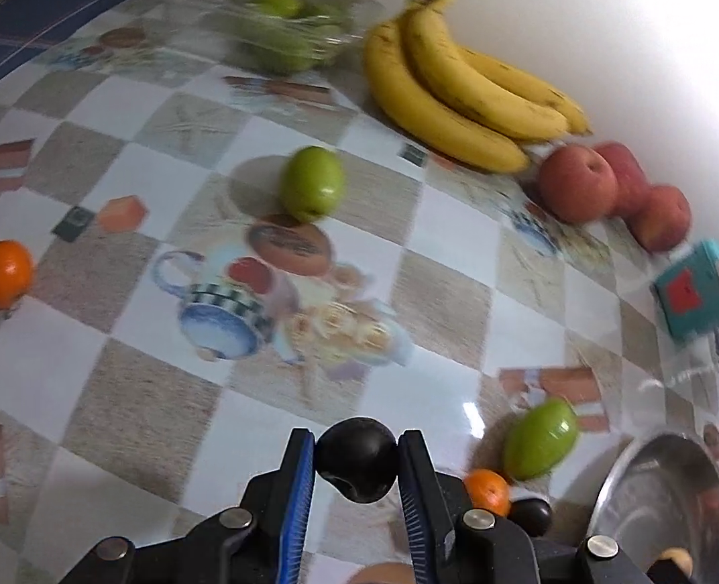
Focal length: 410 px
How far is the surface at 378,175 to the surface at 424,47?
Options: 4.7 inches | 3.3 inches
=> 4.7 inches
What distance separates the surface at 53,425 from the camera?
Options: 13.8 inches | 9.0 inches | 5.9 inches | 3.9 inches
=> 5.9 inches
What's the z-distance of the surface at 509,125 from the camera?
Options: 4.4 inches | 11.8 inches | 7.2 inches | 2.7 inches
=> 11.8 inches
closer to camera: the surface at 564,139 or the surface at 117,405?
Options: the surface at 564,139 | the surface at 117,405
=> the surface at 117,405
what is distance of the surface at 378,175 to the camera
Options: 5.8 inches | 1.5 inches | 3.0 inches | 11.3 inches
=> 11.3 inches
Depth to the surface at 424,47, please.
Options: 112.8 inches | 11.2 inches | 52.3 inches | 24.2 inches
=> 11.2 inches
